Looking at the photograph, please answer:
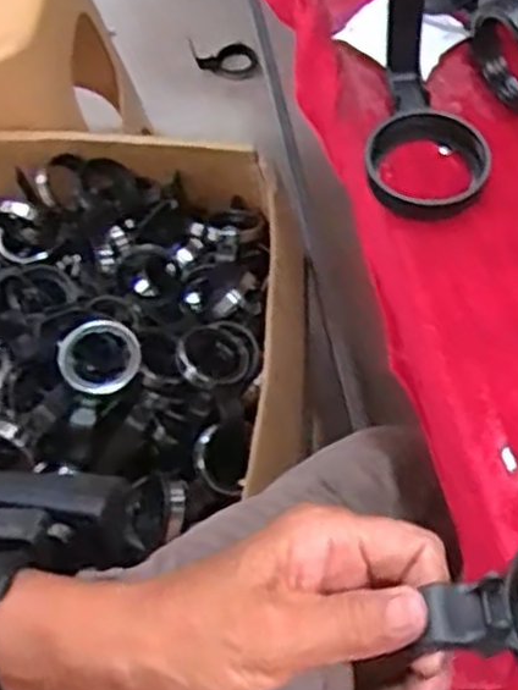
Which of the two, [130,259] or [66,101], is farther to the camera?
[66,101]

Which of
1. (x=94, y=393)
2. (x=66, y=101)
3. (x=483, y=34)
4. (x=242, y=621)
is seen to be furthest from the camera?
(x=66, y=101)

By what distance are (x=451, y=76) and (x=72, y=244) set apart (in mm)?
638

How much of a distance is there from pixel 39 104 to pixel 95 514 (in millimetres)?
1058

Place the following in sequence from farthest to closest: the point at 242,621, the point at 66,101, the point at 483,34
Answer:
the point at 66,101, the point at 483,34, the point at 242,621

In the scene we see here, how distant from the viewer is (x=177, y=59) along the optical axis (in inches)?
58.61

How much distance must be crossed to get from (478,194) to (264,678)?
284mm

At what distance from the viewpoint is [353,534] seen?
0.340 meters

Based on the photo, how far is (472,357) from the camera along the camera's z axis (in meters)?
0.444

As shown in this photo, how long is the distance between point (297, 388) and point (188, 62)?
2.308ft

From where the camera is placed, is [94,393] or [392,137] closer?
[392,137]

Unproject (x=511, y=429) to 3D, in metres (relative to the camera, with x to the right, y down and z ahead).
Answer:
(0.123, 0.041, 0.422)

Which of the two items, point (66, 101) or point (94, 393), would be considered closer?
point (94, 393)

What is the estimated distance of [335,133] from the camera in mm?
586

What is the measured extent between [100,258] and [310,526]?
72.6 cm

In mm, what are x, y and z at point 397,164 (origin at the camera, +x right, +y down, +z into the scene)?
(82, -107, 501)

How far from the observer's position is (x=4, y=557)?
38.0 centimetres

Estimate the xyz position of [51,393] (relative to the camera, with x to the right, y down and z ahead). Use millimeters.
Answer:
(-191, 42, 859)

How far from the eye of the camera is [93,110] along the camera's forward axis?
136.6cm

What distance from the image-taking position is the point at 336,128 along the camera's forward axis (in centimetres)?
58.3

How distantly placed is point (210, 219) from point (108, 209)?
119mm

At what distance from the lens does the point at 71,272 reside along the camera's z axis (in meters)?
1.073

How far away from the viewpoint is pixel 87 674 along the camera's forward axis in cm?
34.2
